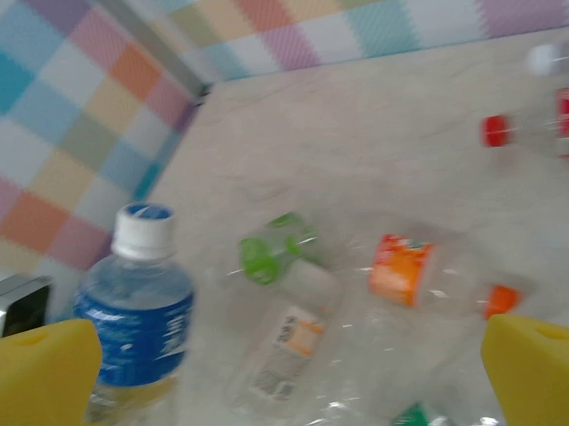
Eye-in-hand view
Would the green-labelled bottle @ (273, 245) need a longer hook than the held blue bottle @ (137, 318) to pull it in to the camera? yes
Which is horizontally closer to the left edge of the image, the held blue bottle @ (137, 318) or the green-labelled bottle @ (273, 245)? the held blue bottle
A crop window starts centred on the image; to move it farther from the held blue bottle @ (137, 318), should it slide right or left? right
